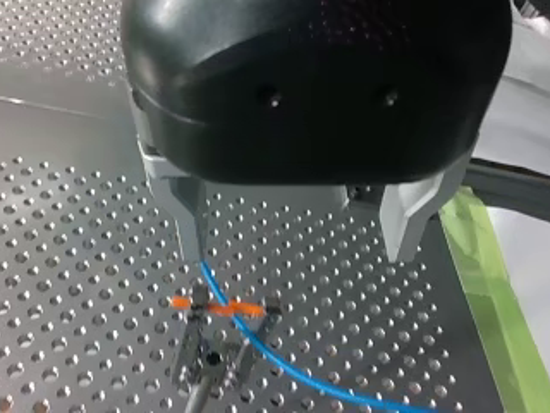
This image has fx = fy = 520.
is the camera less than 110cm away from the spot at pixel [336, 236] yes
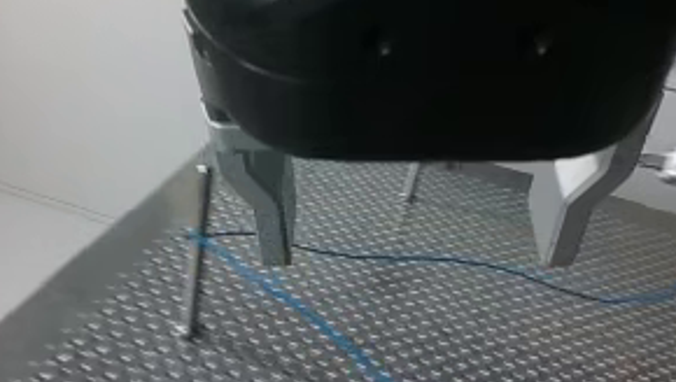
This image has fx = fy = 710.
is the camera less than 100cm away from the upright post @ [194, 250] yes
